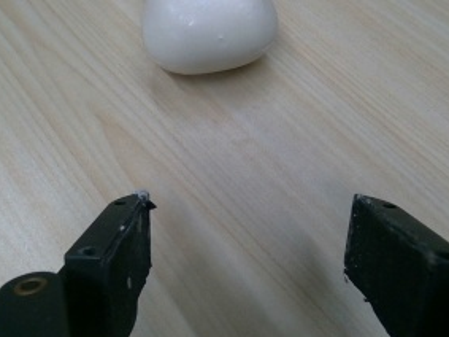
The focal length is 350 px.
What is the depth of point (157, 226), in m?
0.125
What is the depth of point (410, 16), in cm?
15.2
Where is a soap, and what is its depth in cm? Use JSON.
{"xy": [211, 32], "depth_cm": 11.9}
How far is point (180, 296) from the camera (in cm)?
11.8
